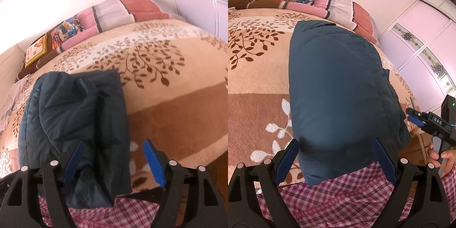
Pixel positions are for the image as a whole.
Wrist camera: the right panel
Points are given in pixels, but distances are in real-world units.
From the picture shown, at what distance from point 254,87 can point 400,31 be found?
2274 mm

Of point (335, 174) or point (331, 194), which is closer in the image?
point (335, 174)

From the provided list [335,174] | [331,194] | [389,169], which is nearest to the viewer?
[389,169]

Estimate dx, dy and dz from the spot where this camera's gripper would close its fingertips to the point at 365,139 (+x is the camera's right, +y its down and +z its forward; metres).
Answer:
(0.038, 0.000, 0.002)

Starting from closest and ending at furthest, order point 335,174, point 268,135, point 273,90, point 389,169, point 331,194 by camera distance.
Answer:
point 389,169
point 335,174
point 268,135
point 273,90
point 331,194

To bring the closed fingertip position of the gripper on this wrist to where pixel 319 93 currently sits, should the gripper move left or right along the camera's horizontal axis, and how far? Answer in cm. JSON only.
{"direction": "left", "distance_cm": 2.0}

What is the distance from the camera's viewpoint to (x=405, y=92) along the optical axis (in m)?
0.683

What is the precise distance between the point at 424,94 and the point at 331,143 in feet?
5.717

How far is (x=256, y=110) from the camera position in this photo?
146 mm

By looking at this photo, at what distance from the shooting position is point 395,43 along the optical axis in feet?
4.793

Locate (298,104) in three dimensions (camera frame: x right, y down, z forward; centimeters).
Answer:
(-6.1, -1.3, 14.2)

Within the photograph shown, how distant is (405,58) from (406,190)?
1.962 m

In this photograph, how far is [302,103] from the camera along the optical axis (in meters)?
0.138

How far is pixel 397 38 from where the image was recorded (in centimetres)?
140.5

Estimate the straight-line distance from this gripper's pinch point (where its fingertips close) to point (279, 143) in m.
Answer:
0.101

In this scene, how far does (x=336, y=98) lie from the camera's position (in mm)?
129

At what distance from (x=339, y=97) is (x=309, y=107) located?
40 mm

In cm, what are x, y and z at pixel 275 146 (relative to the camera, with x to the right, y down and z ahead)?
(-11.1, 5.6, 14.8)

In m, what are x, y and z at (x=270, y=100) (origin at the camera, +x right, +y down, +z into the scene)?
(-0.134, -0.025, 0.168)

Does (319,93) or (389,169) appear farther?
(319,93)

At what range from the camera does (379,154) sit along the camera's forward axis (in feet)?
0.328

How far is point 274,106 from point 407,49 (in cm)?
201.9

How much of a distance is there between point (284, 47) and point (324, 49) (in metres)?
0.208

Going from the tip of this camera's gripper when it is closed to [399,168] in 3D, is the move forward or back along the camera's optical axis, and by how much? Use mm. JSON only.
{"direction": "back", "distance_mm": 62}

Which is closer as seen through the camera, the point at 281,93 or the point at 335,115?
the point at 335,115

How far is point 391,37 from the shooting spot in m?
1.485

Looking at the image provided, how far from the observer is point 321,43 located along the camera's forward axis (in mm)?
143
